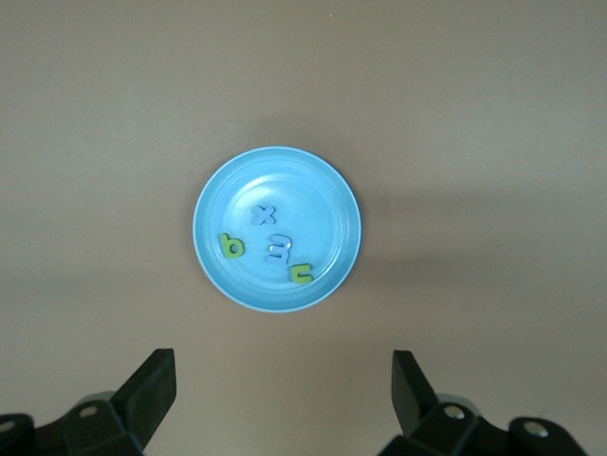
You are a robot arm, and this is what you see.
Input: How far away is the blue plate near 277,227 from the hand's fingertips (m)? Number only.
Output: 0.304
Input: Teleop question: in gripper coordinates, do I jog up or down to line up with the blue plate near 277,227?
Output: up
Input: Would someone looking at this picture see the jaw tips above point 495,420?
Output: yes
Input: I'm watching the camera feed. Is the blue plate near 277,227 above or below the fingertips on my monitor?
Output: above
